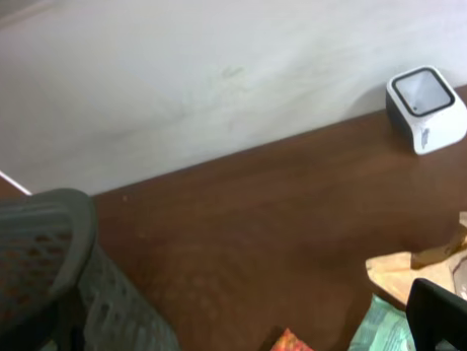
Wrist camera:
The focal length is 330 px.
Does the pale green packet at (381, 345) lie on the left-hand or right-hand side of the gripper?
Answer: right
In the robot's wrist image, does the tool tip move up or down to aim at the pale green packet at (381, 345)?
Answer: down
After going 20 cm forward, am I still short of the pale green packet at (381, 345)? Write 1 for yes and 0 for no.
Answer: 0
